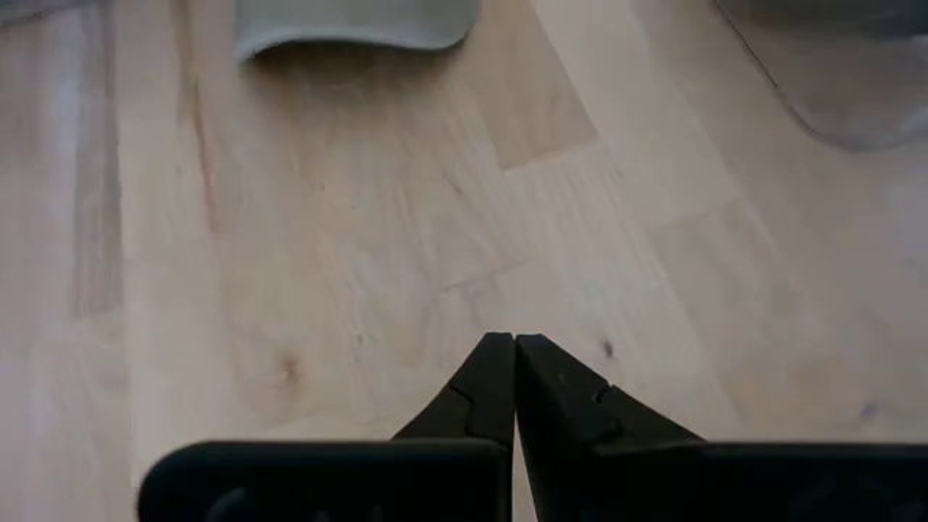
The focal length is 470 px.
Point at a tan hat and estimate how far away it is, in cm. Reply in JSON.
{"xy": [416, 23], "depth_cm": 22.0}
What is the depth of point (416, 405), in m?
0.185
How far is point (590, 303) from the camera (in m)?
0.191
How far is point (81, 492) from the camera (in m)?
0.187
